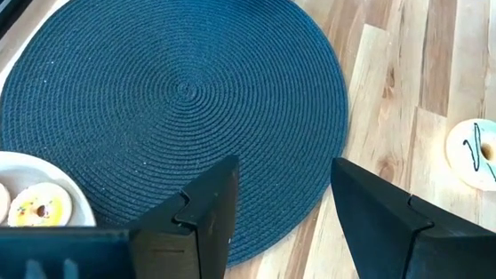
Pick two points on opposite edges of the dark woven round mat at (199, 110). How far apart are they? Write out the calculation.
True size ≈ 37.9 cm
Endpoints: (21, 53), (338, 156)
Apparent size = √((338 - 21)² + (156 - 53)²) = 333 px
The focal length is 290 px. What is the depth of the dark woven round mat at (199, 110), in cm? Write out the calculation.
Depth = focal length × true size / apparent size = 290 × 37.9 / 333 = 33.0 cm
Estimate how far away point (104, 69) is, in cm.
33.0
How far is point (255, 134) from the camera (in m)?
0.327
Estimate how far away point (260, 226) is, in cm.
29.3
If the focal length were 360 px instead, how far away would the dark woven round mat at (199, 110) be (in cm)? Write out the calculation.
Depth = focal length × true size / apparent size = 360 × 37.9 / 333 = 41.0 cm
